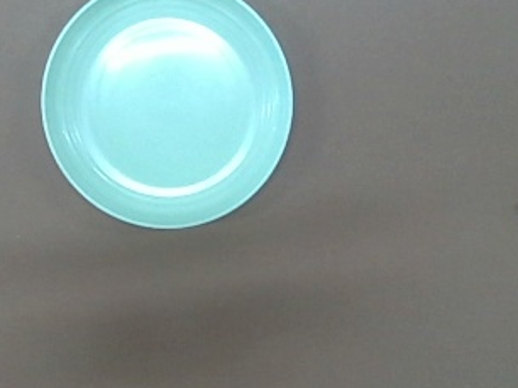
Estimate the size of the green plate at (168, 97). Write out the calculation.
Actual size ≈ 19.6 cm
Edges: (78, 13), (255, 190)
Apparent size = √((255 − 78)² + (190 − 13)²) = 250 px
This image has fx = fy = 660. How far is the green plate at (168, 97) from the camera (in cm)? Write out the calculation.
Distance = focal length × actual size / apparent size = 660 × 19.6 / 250 = 51.7 cm
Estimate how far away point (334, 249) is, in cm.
55.7
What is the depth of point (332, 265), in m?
0.559
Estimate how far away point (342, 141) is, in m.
0.544
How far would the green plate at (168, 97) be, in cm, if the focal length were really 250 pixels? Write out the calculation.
Distance = focal length × actual size / apparent size = 250 × 19.6 / 250 = 19.6 cm
